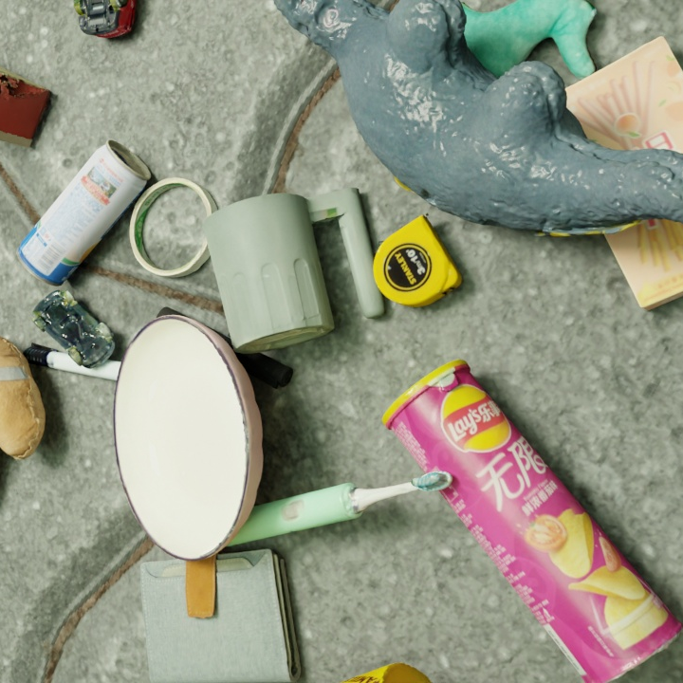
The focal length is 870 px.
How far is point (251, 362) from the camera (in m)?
0.709
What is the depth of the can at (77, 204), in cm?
78.1
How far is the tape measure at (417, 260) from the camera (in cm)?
63.6
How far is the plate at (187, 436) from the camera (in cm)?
69.1
